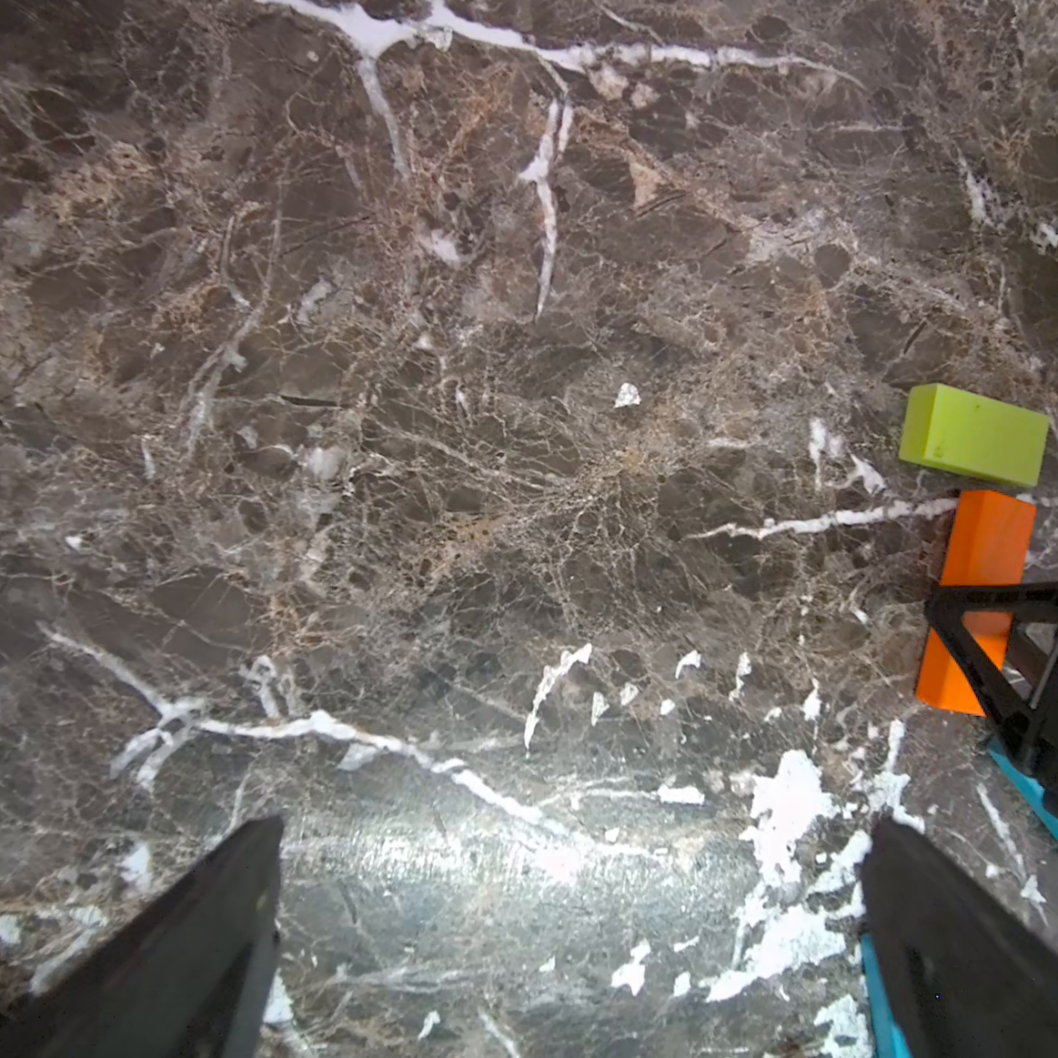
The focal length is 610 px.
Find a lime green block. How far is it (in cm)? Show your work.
Pixel: (967, 434)
Edges: (906, 419), (1044, 450)
Size in pixels = √((1044 - 906)² + (450 - 419)²) = 141 px
Physical size ≈ 6.4 cm
Depth = focal length × physical size / size in pixels = 610 × 6.4 / 141 = 27.7 cm
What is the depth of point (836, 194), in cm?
25.0
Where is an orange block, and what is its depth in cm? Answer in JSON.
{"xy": [991, 532], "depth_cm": 25.9}
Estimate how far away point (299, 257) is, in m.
0.202
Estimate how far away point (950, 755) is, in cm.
28.2
